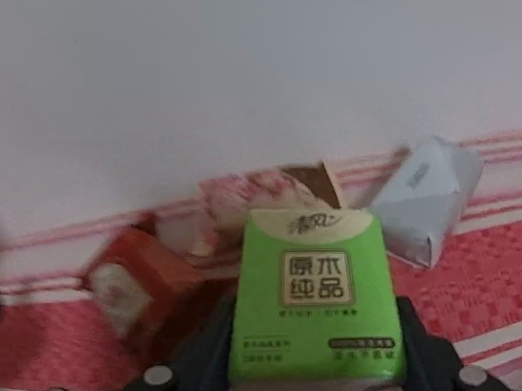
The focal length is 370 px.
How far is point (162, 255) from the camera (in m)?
0.150
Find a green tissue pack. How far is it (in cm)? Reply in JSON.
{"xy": [315, 338], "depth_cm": 9.3}
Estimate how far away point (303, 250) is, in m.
0.114
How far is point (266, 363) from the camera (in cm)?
8.8
